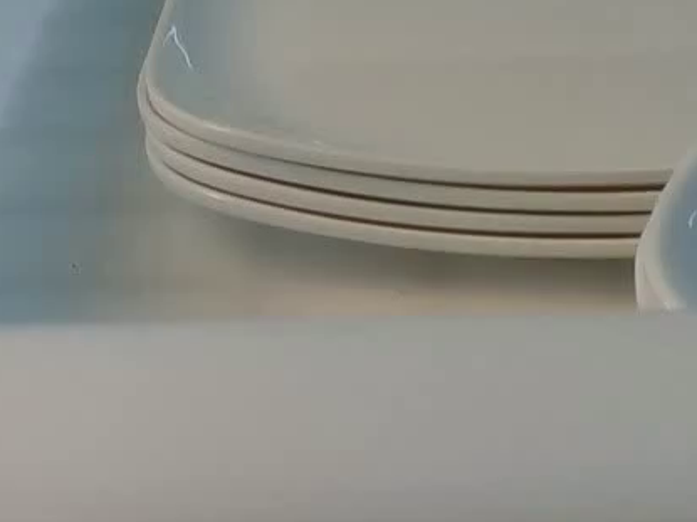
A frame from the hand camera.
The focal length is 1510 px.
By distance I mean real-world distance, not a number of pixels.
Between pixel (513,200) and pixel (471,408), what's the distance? 22.3 centimeters
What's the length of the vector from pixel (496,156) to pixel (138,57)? 17.1 centimeters
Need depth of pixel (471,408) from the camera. 14.4 centimeters
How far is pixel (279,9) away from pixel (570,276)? 12.2 centimeters
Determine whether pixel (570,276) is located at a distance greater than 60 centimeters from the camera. Nope
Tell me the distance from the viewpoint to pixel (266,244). 41.3 centimeters
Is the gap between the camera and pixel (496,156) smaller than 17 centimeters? Nope
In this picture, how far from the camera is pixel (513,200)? 36.3 centimeters
